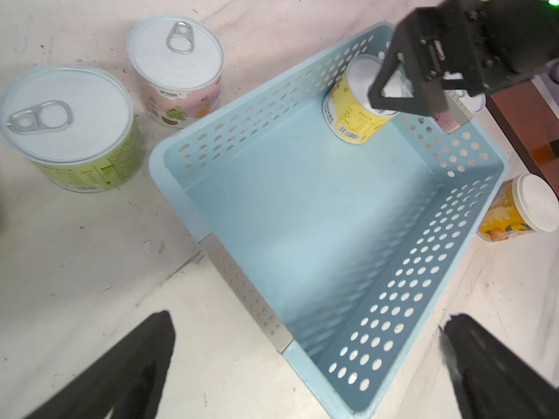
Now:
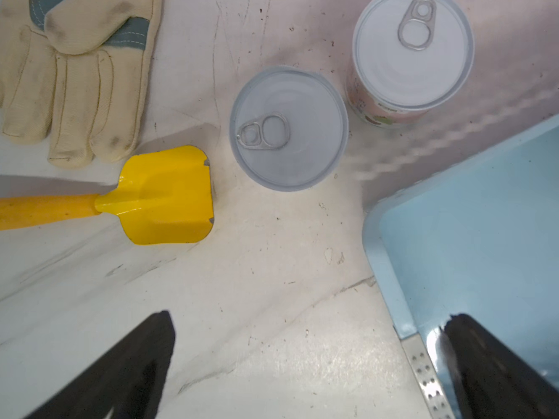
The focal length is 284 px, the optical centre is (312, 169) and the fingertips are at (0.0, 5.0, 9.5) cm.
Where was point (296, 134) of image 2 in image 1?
[79, 115]
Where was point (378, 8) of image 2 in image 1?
[147, 28]
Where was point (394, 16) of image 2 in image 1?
[162, 33]
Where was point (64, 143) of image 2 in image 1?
out of view
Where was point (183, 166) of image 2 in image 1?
out of view
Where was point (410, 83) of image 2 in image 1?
[183, 74]
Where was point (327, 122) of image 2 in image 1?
[110, 102]
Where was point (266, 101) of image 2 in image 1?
[41, 92]
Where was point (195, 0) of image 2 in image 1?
out of view
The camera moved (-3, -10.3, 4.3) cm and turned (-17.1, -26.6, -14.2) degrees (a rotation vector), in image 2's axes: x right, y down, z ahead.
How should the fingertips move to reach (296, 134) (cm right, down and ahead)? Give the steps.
In image 1: (79, 115)
Lens distortion: small
Without the rotation = (79, 115) rotated by (17.1, 26.6, 14.2) degrees = (260, 4)
Parallax in y = 4 - 134 = -130 px
Pixels from centre = 4 - 169 = -165 px
Depth = (focal length * move down - pixels from centre * move ahead) / parallax = (284 * (-10.3) - (-165) * 4.3) / (-130) = (-2925.2 - (-709.5)) / (-130) = -2215.7 / (-130) = 17.0 cm
Right of the camera = (x - centre x) * depth / focal length = (296 - 312) * 17.0 / 284 = -1.0 cm
Down from the camera = (y - centre y) * depth / focal length = (134 - 169) * 17.0 / 284 = -2.1 cm
Offset = (right, down, depth) - fingertips = (-1.0, -2.1, 17.0) - (0.0, 5.0, 9.5) = (-1.0, -7.1, 7.5) cm
If I closed now, would that point be between the fingertips? no
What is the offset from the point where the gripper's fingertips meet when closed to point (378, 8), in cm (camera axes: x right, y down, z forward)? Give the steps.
In image 1: (147, 28)
Lens distortion: small
Without the rotation = (147, 28) rotated by (17.1, 26.6, 14.2) degrees = (328, -97)
Parallax in y = -97 - 8 = -105 px
Pixels from centre = -97 - 169 = -266 px
Depth = (focal length * move down - pixels from centre * move ahead) / parallax = (284 * (-10.3) - (-266) * 4.3) / (-105) = (-2925.2 - (-1143.8)) / (-105) = -1781.4 / (-105) = 17.0 cm
Right of the camera ≈ 4.0 cm
Down from the camera ≈ -9.0 cm
Offset = (right, down, depth) - fingertips = (4.0, -9.0, 17.0) - (0.0, 5.0, 9.5) = (4.0, -14.0, 7.5) cm
If I closed now, would that point be between the fingertips? no
